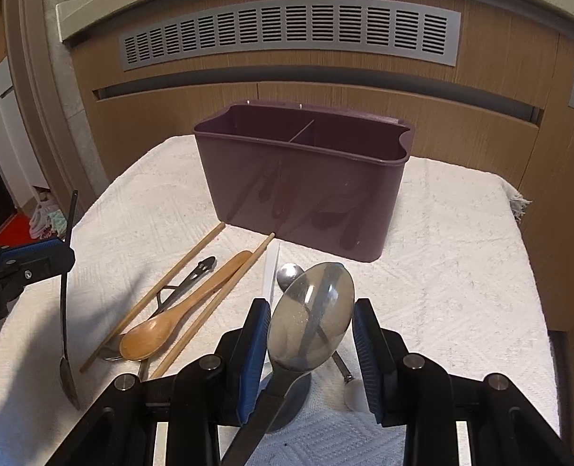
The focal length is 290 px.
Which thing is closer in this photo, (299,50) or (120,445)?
(120,445)

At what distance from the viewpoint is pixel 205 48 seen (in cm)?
39.3

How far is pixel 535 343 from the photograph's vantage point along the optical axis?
6.54 inches

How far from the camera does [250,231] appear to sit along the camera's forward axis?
0.297m

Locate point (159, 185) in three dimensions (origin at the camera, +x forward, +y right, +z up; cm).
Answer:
(37.5, -17.8, 6.5)

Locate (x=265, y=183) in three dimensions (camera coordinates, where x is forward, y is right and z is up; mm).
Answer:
(245, -18, 42)

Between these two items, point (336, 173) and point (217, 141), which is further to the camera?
point (217, 141)

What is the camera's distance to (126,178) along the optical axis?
39.2cm

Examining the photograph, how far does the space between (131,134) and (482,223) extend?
2.247ft

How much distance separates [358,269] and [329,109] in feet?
0.507

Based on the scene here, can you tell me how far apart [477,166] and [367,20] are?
27.1cm

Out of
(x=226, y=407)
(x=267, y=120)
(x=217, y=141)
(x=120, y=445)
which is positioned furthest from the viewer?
(x=267, y=120)

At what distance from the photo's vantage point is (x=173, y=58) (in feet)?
1.375

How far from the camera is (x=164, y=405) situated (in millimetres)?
66

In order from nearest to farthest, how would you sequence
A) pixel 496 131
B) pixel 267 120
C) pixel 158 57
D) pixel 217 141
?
pixel 217 141 < pixel 267 120 < pixel 496 131 < pixel 158 57

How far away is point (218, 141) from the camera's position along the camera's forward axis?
9.27 inches

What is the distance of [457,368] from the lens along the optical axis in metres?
0.170

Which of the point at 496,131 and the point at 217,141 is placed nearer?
the point at 217,141

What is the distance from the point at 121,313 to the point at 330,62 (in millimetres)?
398

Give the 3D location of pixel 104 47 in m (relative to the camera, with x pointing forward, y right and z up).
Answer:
(0.434, -0.399, 0.389)

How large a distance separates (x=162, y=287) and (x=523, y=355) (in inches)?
12.62

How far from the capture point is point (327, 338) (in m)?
0.108

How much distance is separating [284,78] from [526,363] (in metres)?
0.467
